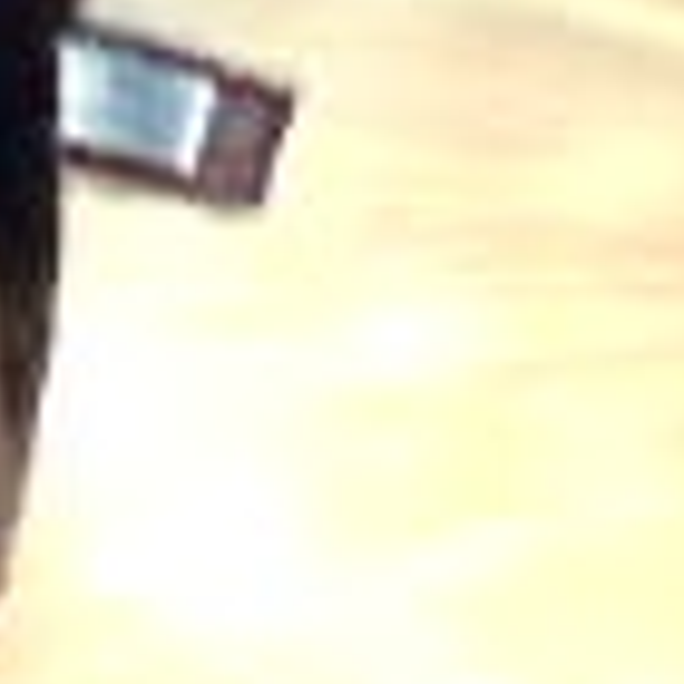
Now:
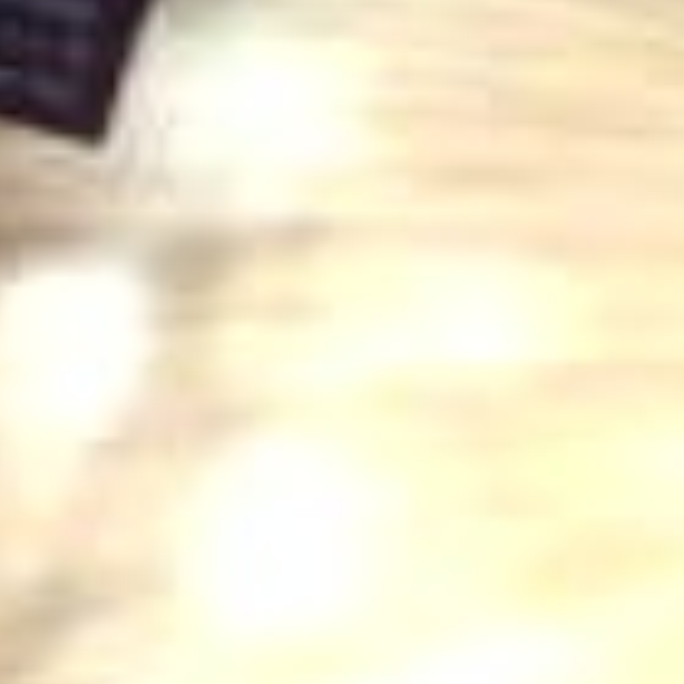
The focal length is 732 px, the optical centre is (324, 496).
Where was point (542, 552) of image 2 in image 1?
[510, 466]
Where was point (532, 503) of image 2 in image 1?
[503, 437]
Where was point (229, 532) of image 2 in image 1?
[353, 456]
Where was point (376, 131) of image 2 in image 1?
[421, 244]
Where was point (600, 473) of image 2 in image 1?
[539, 419]
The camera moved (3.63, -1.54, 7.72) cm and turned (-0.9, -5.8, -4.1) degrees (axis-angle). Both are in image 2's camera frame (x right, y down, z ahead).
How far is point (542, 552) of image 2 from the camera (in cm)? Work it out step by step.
Match in image 1: (510, 466)
Lens distortion: small
Corrected for the turn = (510, 466) rotated by (0.9, 5.8, 4.1) degrees = (594, 470)
Disparity in y = 470 - 552 = -82 px
Pixels from centre = 470 - 496 = -26 px
Depth = (focal length × move down - pixels from centre × move ahead) / disparity = (732 × (-1.54) - (-26) × 7.72) / (-82) = (-1127.28 - (-200.72)) / (-82) = -926.56 / (-82) = 11.3 cm
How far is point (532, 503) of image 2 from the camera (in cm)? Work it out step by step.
Match in image 1: (503, 437)
Lens distortion: small
Corrected for the turn = (503, 437) rotated by (0.9, 5.8, 4.1) degrees = (588, 439)
Disparity in y = 439 - 503 = -64 px
Pixels from centre = 439 - 496 = -57 px
Depth = (focal length × move down - pixels from centre × move ahead) / disparity = (732 × (-1.54) - (-57) × 7.72) / (-64) = (-1127.28 - (-440.04)) / (-64) = -687.24 / (-64) = 10.7 cm
